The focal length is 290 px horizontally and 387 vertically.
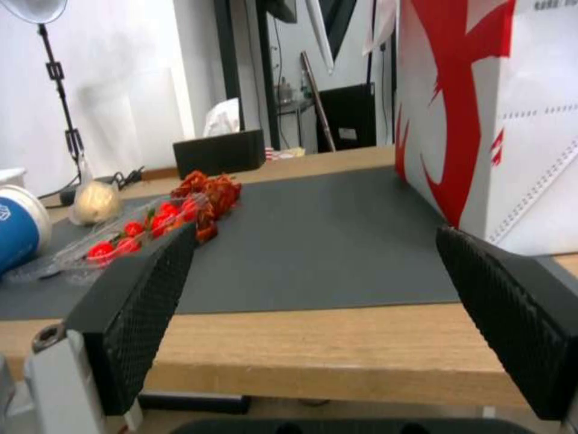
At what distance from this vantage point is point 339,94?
8.890ft

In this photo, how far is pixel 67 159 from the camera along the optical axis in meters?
1.01

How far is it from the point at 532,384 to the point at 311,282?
0.22 metres

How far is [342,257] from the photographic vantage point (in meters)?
0.32

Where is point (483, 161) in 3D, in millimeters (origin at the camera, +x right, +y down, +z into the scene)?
(169, -36, 257)

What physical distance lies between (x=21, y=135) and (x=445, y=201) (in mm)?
1335

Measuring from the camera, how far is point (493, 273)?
88mm

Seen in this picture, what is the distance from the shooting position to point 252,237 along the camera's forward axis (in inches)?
15.96

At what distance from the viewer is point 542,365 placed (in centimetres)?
7.2

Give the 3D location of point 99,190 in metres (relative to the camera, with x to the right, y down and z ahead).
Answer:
(-0.374, -0.038, 0.567)

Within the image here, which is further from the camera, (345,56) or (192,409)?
(345,56)

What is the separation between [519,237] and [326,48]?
3.738 feet

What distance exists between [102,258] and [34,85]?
3.196 feet

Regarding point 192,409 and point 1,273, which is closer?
point 1,273

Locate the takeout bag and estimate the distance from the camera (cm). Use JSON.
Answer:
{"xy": [482, 114], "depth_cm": 25.3}

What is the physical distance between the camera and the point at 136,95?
860 millimetres

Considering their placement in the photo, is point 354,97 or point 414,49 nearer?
point 414,49

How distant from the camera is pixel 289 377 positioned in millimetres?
205
